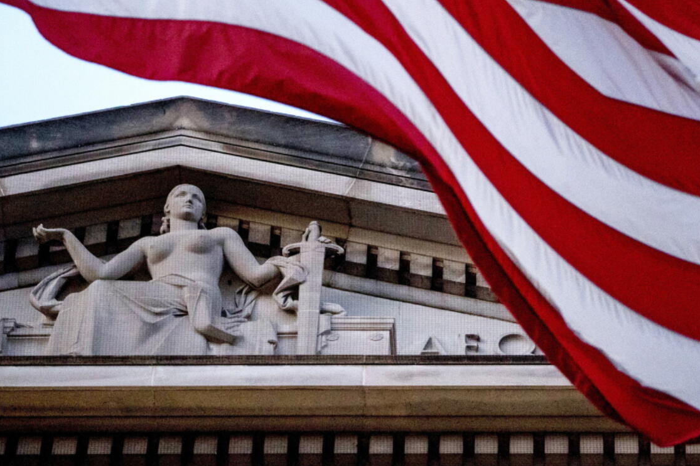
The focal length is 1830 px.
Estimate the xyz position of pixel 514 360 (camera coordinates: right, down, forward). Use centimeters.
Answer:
(135, 105, 1499)

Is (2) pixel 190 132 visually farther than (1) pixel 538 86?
Yes

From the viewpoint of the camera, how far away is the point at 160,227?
17.4 m

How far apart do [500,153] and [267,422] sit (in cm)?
431

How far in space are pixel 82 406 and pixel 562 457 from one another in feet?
13.1

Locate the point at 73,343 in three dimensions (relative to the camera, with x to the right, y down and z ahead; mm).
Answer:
(-2397, 959, 15849)

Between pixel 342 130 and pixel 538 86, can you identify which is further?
pixel 342 130

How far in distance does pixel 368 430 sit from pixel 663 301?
421 cm

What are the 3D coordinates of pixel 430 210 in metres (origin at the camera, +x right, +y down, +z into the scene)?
(0.74, -0.21, 16.89)

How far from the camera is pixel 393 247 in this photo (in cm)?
1717

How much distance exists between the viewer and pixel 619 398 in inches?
443

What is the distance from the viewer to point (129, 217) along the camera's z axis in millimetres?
17582

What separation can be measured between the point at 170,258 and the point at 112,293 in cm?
65

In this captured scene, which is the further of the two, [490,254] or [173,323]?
[173,323]

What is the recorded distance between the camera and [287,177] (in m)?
17.2

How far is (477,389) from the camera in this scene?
48.8ft

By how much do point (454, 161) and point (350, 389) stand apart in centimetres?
381

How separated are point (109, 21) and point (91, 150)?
587 centimetres

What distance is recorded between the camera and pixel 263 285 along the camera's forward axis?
16.5 meters

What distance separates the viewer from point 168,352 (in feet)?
51.9

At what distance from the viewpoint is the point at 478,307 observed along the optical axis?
1673 cm
